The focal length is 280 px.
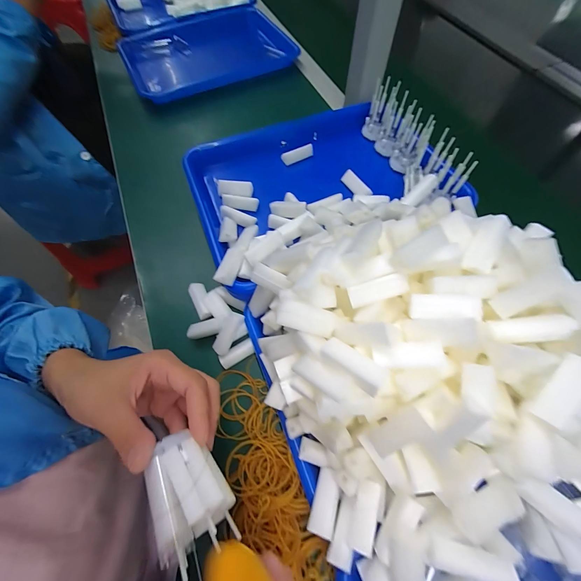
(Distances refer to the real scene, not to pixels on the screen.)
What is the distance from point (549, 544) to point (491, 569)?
59 mm

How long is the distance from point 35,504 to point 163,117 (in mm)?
766

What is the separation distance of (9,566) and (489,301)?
0.358 metres

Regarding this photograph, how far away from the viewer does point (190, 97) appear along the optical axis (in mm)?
588

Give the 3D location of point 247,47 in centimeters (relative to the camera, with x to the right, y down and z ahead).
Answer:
(-9.7, -55.3, 63.5)

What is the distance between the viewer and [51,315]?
275 mm

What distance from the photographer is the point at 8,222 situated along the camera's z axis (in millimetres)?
1005

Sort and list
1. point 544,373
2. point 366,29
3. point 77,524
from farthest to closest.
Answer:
point 366,29
point 77,524
point 544,373

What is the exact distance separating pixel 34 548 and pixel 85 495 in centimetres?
4.3

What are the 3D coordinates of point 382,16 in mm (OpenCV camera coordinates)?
(121, -363, 370)

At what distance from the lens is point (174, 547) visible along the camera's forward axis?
0.511 ft

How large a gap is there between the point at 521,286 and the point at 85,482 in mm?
367

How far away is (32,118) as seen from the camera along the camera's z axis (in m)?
0.671

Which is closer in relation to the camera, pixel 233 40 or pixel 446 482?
pixel 446 482

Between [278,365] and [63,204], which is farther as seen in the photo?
[63,204]

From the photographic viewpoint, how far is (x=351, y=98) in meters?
0.508

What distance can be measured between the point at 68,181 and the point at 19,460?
31.67 inches

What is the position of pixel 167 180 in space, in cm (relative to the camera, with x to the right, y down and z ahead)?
(-38.3, -34.4, 87.4)

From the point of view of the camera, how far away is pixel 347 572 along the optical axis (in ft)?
0.680

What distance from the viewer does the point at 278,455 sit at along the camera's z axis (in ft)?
0.880

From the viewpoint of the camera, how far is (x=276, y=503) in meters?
0.244

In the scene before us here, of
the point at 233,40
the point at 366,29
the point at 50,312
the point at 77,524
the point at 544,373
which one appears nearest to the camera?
the point at 544,373

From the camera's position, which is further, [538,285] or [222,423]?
[222,423]
